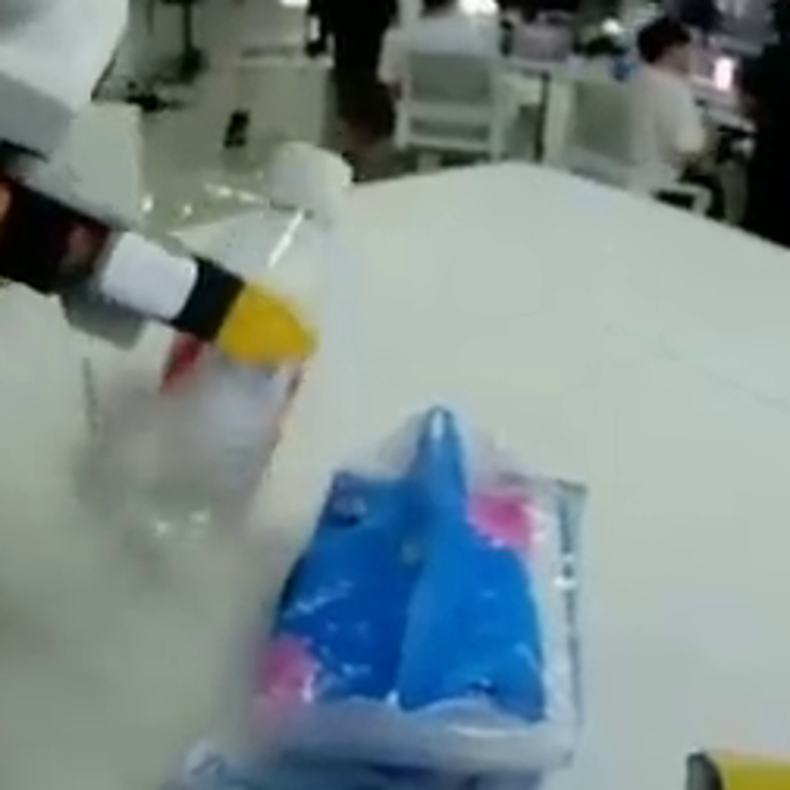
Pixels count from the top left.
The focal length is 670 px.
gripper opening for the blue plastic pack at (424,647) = 4.2 in
